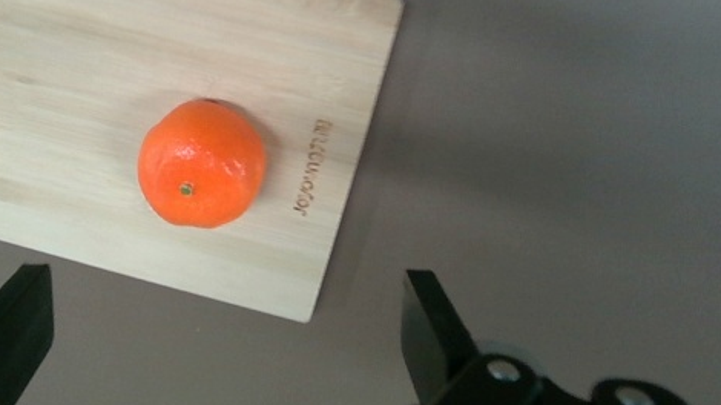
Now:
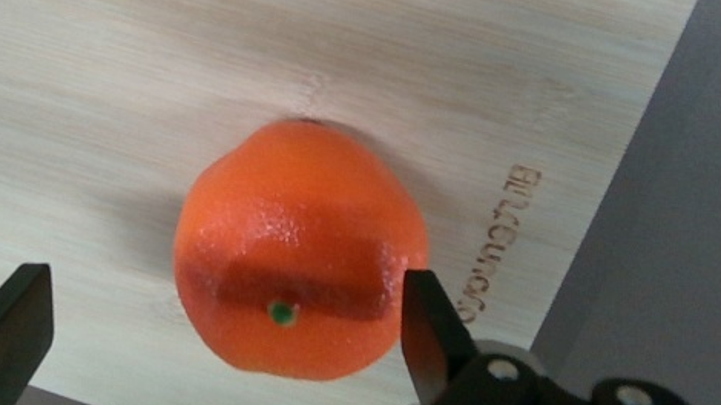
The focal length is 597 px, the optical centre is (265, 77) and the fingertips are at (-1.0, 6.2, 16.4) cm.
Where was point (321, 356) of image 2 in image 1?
[207, 213]
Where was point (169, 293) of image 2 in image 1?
[142, 198]
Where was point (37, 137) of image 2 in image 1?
[65, 114]
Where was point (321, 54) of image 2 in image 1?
[212, 65]
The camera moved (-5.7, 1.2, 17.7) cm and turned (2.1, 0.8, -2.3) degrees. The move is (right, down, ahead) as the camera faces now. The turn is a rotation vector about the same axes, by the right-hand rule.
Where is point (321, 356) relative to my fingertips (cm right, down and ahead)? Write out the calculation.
Same point in image 1: (207, 213)
Lens distortion: small
Corrected for the turn = (207, 213) rotated by (-2.1, -0.8, 2.3) degrees = (192, 234)
Disparity in x = 192 - 321 = -129 px
Pixels from centre = 192 - 265 = -73 px
Depth = (focal length × move right - pixels from centre × move ahead) / disparity = (597 × (-5.7) - (-73) × 17.7) / (-129) = (-3402.9 - (-1292.1)) / (-129) = -2110.8 / (-129) = 16.4 cm
Right of the camera = (x - centre x) × depth / focal length = (321 - 265) × 16.4 / 597 = 1.5 cm
Down from the camera = (y - centre y) × depth / focal length = (356 - 77) × 16.4 / 597 = 7.7 cm
Offset = (right, down, depth) - fingertips = (1.5, 7.7, 16.4) - (-1.0, 6.2, 16.4) = (2.5, 1.5, 0.0) cm
Between the fingers? maybe
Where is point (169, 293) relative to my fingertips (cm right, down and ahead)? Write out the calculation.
Same point in image 1: (142, 198)
Lens distortion: small
Corrected for the turn = (142, 198) rotated by (-2.1, -0.8, 2.3) degrees = (127, 216)
Disparity in y = 216 - 293 = -77 px
Pixels from centre = 216 - 77 = 139 px
Depth = (focal length × move down - pixels from centre × move ahead) / disparity = (597 × 1.2 - 139 × 17.7) / (-77) = (716.4 - 2460.3) / (-77) = -1743.9 / (-77) = 22.6 cm
Right of the camera = (x - centre x) × depth / focal length = (169 - 265) × 22.6 / 597 = -3.6 cm
Down from the camera = (y - centre y) × depth / focal length = (293 - 77) × 22.6 / 597 = 8.2 cm
Offset = (right, down, depth) - fingertips = (-3.6, 8.2, 22.6) - (-1.0, 6.2, 16.4) = (-2.6, 2.0, 6.2) cm
Between the fingers? no
